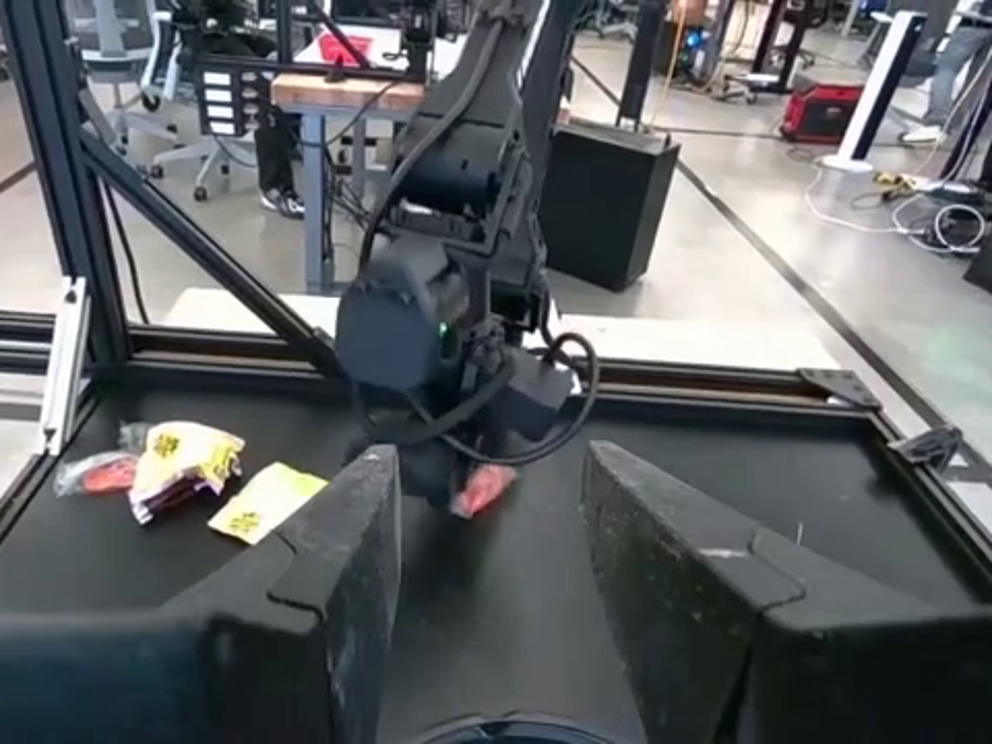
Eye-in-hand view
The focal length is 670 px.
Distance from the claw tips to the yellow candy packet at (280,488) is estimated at 43.7 cm.
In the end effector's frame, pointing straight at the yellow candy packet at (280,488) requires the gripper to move down.
